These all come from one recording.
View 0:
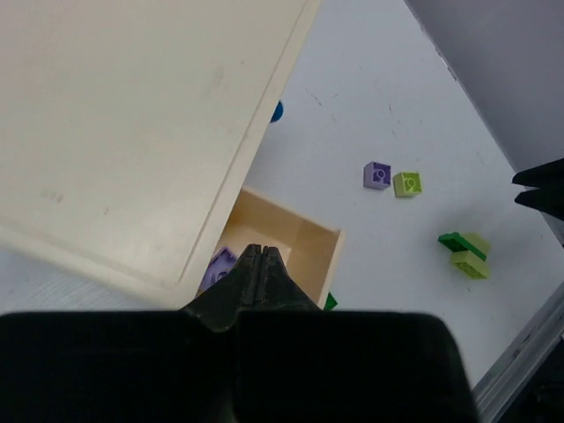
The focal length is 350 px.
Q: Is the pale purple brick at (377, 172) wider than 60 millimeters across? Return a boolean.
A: false
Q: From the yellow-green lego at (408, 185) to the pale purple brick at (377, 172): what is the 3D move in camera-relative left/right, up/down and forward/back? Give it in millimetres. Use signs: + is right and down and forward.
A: -51, -17, -16
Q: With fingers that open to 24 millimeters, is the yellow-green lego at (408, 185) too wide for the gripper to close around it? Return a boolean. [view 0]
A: true
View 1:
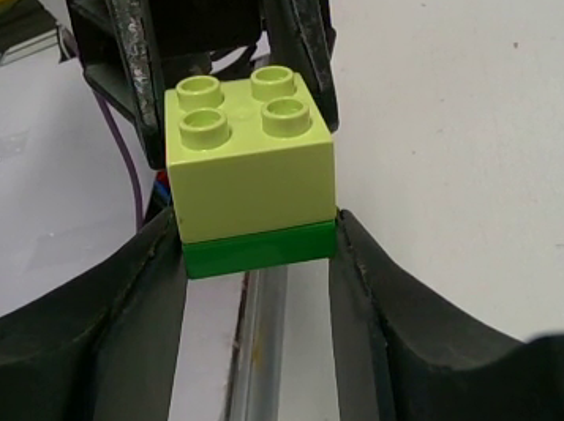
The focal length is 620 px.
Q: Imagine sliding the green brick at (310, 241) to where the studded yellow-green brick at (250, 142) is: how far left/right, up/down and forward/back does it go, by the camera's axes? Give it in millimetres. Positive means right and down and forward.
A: -12, -20, -10
